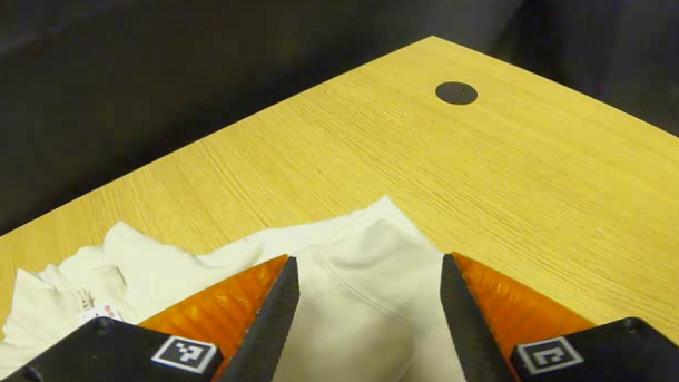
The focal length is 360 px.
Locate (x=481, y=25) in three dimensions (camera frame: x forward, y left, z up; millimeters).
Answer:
(571, -271, 352)

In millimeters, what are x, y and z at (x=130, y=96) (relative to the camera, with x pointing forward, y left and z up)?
(282, 198, 88)

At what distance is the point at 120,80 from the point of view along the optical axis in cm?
26.4

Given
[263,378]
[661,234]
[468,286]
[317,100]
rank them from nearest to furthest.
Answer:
[263,378] → [468,286] → [661,234] → [317,100]

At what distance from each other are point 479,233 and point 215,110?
29.4 centimetres

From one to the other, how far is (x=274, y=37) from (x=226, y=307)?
0.33 m

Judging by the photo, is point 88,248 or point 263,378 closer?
point 263,378

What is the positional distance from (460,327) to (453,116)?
299mm

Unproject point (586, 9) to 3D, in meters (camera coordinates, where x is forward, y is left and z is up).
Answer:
(0.505, -0.503, 0.395)

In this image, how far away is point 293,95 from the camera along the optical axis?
1.371 feet

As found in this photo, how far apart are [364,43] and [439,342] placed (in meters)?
0.41

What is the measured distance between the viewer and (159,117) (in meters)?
0.32

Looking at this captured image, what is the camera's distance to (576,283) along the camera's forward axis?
0.689ft

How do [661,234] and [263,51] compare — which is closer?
[661,234]

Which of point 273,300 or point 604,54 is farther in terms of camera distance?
point 604,54

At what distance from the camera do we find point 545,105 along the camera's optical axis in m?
0.37

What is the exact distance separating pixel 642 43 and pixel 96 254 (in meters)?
0.94

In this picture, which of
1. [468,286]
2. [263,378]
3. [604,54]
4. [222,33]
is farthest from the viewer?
[604,54]

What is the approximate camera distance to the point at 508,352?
3.26 inches

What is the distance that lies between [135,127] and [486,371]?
0.35 metres

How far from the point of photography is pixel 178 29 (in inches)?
10.83

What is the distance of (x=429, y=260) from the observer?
23.1 cm

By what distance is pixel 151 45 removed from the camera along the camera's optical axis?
26.5 centimetres
